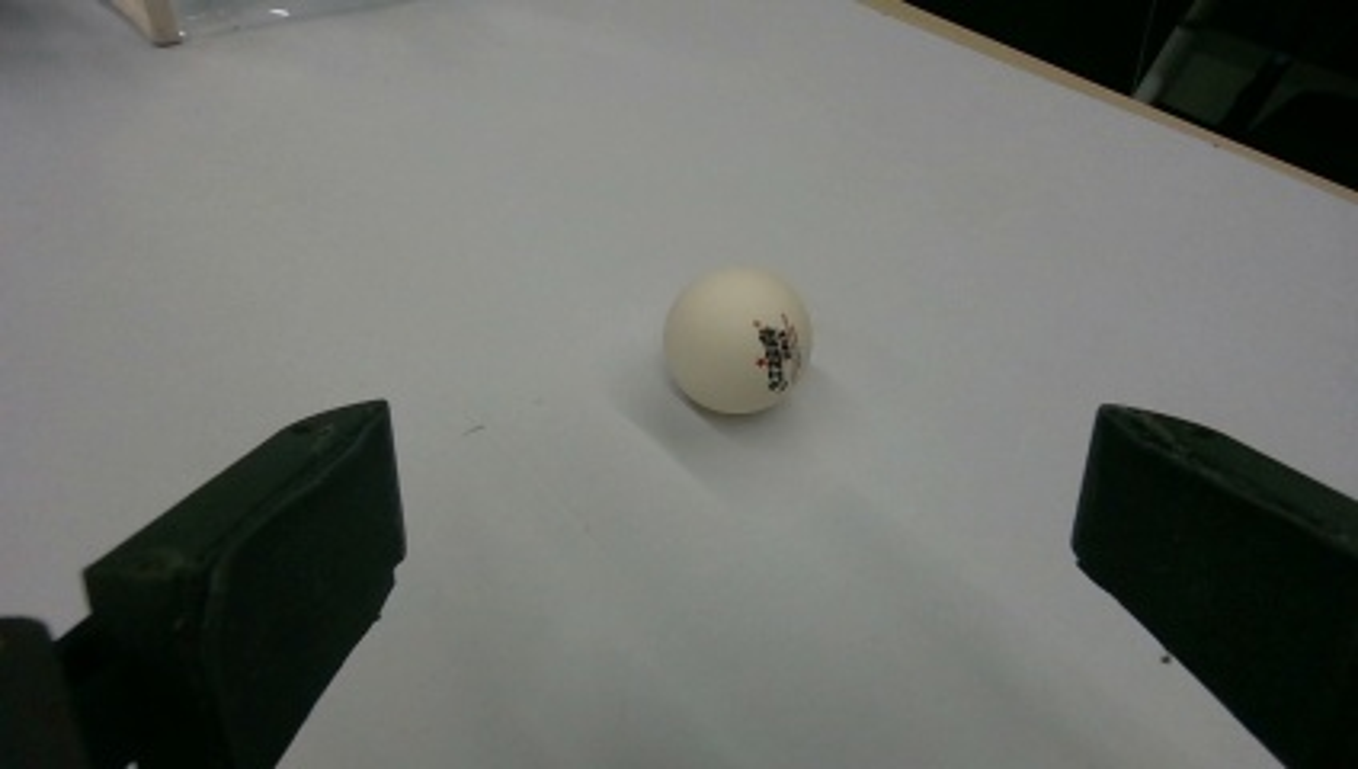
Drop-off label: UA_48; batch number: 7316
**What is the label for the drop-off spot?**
The drop-off label is UA_48.

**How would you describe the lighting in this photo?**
Rather dim, with soft shadows

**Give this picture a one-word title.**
Ball

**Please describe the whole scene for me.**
A small off-white ball with black and red printing rests on a pale, flat surface. Two dark gripper fingers reach in from the lower left and lower right. The surface has a light tan edge at the upper right, with a dark area beyond it.

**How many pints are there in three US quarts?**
There are six US pints in three US quarts.

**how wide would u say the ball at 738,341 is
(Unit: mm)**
38

